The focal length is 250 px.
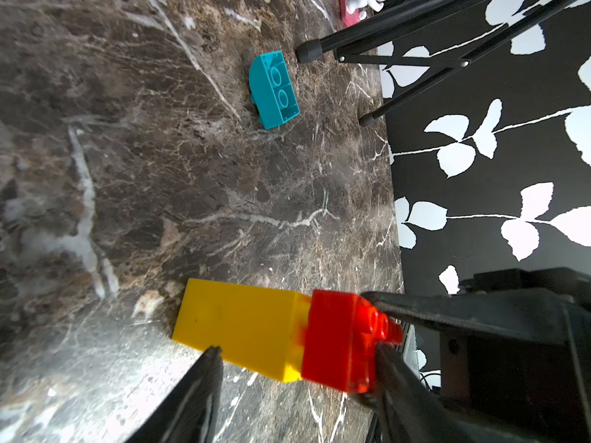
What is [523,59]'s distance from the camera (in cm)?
51.9

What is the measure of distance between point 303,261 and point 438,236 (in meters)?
0.571

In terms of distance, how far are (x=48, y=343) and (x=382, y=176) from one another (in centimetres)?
55.4

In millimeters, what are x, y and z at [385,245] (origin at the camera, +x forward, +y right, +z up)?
(546, 197, -48)

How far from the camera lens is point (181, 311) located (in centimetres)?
13.8

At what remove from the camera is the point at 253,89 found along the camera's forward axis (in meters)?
0.192

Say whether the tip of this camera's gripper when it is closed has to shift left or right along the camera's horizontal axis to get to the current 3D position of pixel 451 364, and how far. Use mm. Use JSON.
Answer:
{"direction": "right", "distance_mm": 92}

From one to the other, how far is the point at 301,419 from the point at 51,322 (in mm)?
222

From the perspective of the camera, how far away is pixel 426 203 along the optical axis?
0.678 meters

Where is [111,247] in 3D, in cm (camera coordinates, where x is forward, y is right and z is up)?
(11.5, -8.5, -1.1)

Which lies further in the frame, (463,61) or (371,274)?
(371,274)

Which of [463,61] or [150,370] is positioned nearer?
[150,370]

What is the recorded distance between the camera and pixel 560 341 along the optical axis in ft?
0.341

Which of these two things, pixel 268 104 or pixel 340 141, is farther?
pixel 340 141

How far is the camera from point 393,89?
25.77 inches

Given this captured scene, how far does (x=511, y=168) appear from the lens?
1.870 feet

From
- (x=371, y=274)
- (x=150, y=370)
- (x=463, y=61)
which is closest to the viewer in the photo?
(x=150, y=370)

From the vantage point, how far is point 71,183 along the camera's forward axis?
0.104 meters

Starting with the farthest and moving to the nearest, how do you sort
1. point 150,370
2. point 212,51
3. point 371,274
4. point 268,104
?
point 371,274
point 268,104
point 212,51
point 150,370

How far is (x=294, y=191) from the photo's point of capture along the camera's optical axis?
0.814ft

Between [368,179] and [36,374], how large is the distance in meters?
0.454

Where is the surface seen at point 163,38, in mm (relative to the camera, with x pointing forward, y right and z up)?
(140, -76, 99)

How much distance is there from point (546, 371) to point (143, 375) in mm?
184

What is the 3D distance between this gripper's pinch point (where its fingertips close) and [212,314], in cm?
5.0

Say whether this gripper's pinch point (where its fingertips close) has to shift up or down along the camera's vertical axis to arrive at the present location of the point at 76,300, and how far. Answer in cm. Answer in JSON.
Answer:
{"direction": "up", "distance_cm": 1.7}

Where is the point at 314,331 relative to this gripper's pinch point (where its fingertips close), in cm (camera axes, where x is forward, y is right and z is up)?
(0.0, 0.8, 0.8)

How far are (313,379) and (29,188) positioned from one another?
0.413ft
